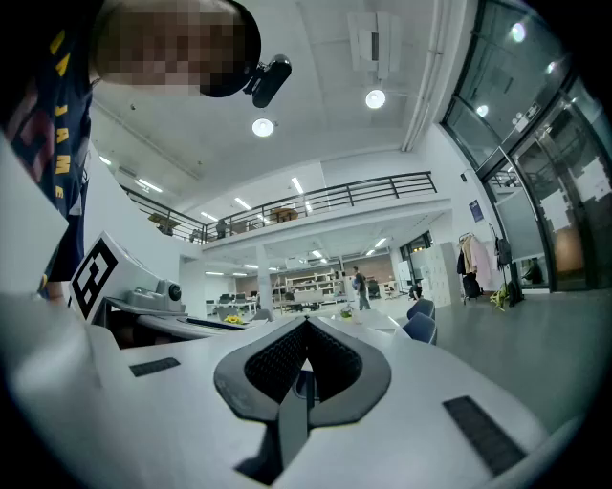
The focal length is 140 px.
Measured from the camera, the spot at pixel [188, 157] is 3.78 meters away.
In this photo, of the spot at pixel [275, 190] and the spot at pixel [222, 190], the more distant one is the spot at pixel [275, 190].
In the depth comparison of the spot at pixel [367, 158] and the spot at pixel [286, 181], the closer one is the spot at pixel [367, 158].
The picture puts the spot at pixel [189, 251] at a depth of 3.86 meters.
